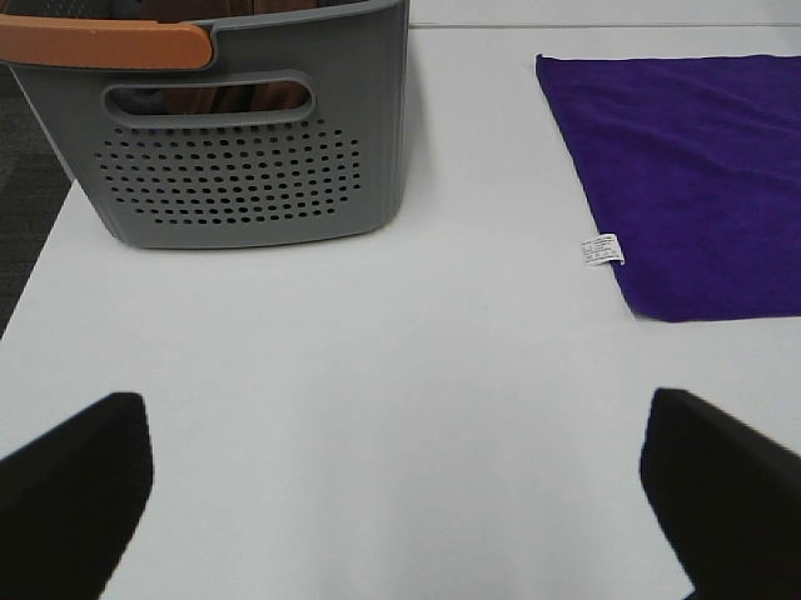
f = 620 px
Increasing the gripper's distance from the orange handle requires a lateral move to the right.
In this shot, the vertical image direction of the orange handle with respect to the grey perforated basket at pixel column 304, row 174 is up.
Increasing the gripper's distance from the grey perforated basket at pixel column 304, row 174 requires a lateral move to the right.
